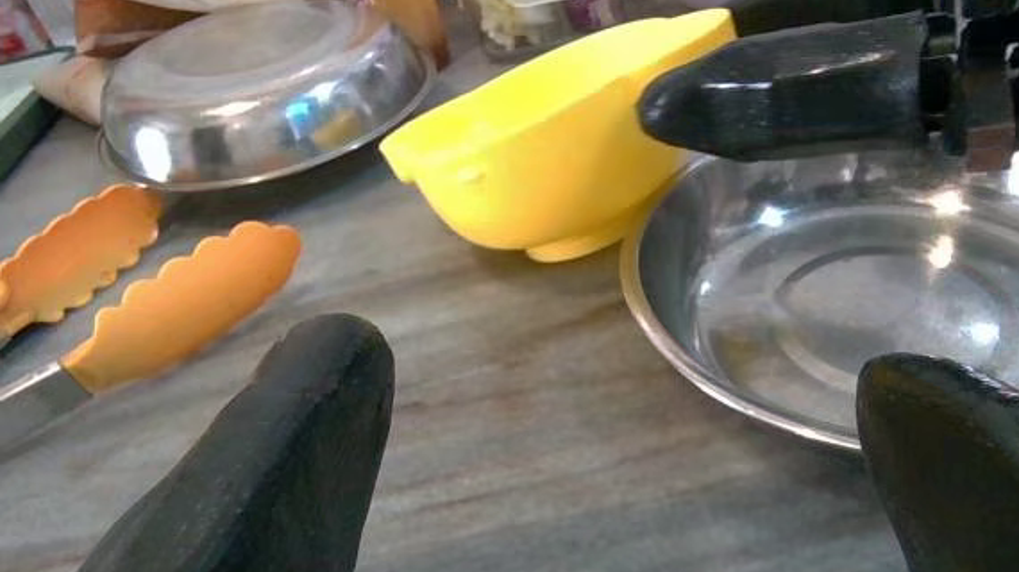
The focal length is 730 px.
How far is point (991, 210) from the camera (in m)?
0.237
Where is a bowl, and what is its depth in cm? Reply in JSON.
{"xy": [263, 90], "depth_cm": 33.5}
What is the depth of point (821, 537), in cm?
17.0
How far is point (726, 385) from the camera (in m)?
0.173
